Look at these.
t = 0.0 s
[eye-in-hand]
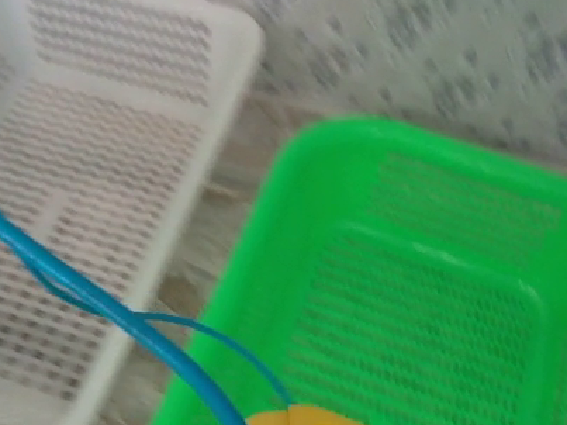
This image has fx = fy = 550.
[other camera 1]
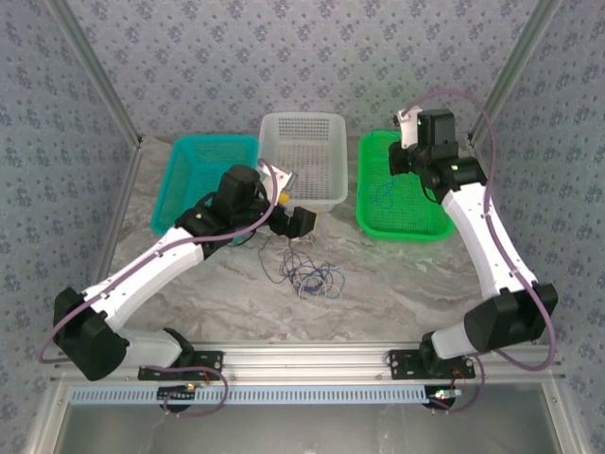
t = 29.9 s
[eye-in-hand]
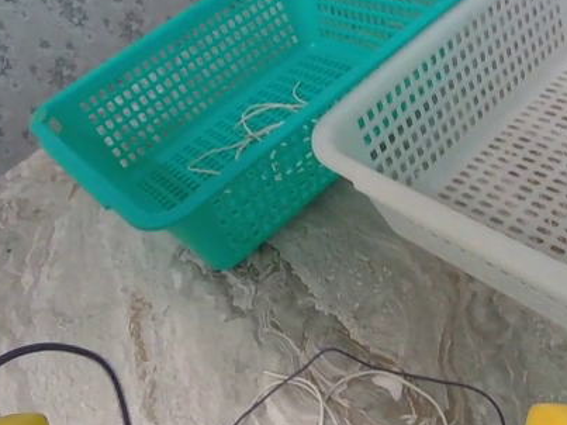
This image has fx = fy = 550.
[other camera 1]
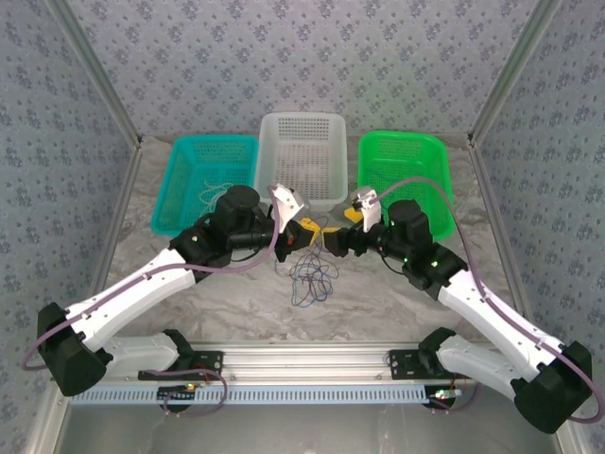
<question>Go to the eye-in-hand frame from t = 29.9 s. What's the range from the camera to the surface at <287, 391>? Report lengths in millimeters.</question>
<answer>365</answer>
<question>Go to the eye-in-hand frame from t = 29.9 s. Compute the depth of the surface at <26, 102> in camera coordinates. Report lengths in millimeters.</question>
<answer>705</answer>
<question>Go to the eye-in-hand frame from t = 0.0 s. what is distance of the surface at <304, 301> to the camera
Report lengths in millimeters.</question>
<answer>417</answer>
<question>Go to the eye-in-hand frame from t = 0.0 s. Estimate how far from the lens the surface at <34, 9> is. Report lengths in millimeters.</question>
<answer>474</answer>
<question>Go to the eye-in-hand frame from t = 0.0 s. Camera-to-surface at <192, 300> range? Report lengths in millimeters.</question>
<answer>420</answer>
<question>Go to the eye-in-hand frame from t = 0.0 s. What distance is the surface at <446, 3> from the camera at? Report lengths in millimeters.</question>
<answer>426</answer>
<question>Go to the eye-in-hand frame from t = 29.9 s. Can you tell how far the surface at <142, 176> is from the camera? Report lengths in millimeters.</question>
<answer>565</answer>
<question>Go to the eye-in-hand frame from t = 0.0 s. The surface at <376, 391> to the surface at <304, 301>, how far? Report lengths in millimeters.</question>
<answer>83</answer>
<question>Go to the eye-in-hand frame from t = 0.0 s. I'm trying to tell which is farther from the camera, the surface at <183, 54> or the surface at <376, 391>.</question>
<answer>surface at <183, 54></answer>
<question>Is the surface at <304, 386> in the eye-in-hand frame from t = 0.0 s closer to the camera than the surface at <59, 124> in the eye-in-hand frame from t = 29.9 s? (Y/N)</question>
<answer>Y</answer>
